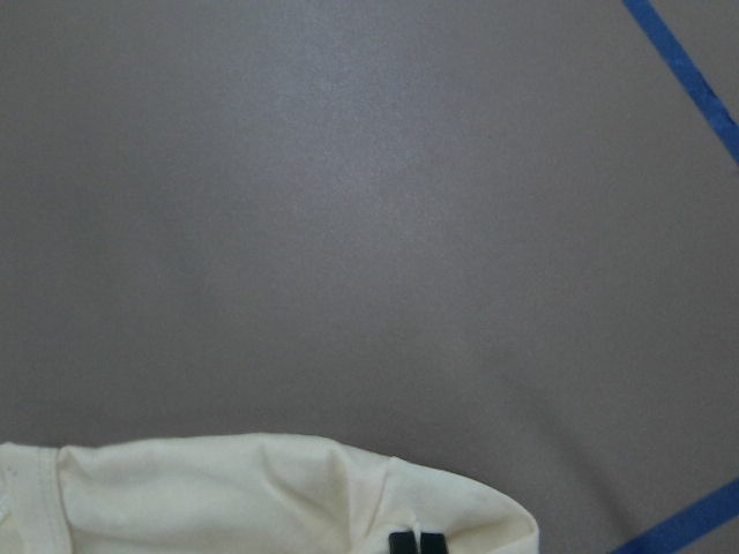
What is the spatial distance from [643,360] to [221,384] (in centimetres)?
15.2

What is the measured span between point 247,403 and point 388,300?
6.3 cm

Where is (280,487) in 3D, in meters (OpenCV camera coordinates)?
(-0.031, 0.071, 0.180)

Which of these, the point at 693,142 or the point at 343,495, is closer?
the point at 343,495

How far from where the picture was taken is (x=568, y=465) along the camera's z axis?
184mm

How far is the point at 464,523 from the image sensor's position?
175mm

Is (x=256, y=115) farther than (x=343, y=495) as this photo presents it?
Yes

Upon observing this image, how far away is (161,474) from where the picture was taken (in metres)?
0.182

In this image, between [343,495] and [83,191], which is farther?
[83,191]

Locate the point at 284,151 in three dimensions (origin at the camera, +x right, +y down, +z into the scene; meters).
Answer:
(-0.034, -0.049, 0.212)

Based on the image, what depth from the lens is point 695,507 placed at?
7.10 inches

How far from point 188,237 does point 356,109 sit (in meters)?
0.084

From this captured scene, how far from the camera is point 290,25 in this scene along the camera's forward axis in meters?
0.225

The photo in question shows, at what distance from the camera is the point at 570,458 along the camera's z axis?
0.605 feet

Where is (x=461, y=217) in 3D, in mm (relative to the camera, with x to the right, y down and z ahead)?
(35, -22, 205)

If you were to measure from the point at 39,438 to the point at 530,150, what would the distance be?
8.29 inches

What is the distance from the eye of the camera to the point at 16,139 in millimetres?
216

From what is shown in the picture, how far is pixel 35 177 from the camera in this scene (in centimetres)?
21.2

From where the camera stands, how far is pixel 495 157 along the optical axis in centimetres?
21.0

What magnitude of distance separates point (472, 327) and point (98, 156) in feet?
0.531
